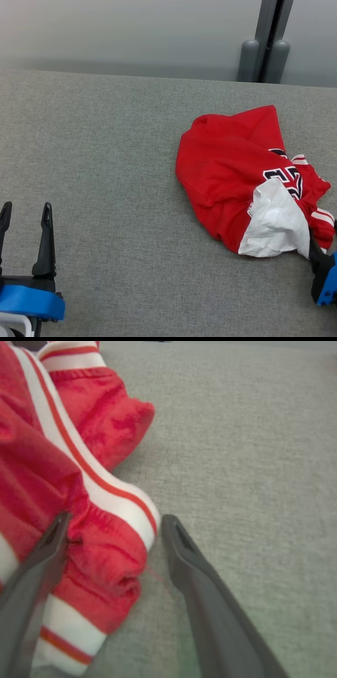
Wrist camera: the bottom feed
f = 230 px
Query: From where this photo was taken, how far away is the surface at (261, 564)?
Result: 4.0 in
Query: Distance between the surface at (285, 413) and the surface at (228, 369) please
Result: 2.6 in
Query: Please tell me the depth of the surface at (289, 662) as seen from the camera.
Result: 3.4 in
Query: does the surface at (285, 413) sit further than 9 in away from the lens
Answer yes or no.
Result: no
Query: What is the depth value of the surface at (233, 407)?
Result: 6.3 in
